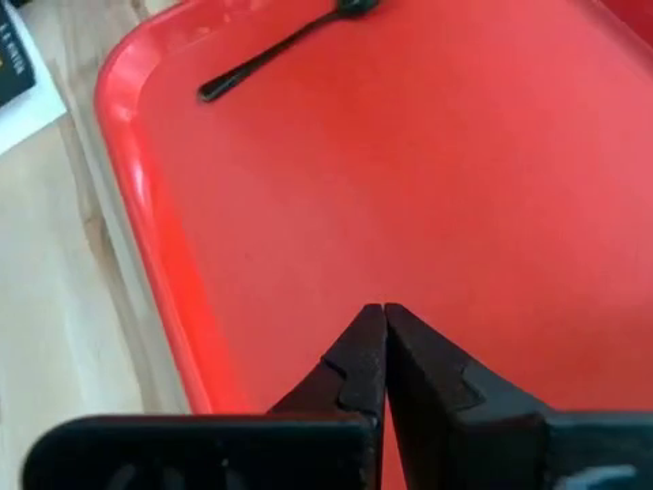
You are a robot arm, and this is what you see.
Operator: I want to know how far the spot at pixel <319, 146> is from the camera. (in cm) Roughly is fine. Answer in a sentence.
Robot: Relative to the camera, the spot at pixel <319, 146> sits at a depth of 29 centimetres.
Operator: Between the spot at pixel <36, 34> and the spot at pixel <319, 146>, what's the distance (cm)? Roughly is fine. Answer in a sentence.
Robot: As the crow flies, the spot at pixel <36, 34> to the spot at pixel <319, 146> is 29 centimetres.
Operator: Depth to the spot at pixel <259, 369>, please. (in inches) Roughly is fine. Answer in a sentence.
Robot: The depth of the spot at pixel <259, 369> is 10 inches.
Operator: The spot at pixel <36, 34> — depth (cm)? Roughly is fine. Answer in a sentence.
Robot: The distance between the lens and the spot at pixel <36, 34> is 39 centimetres.
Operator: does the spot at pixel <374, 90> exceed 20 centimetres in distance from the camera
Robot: yes
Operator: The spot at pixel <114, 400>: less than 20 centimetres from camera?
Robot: no
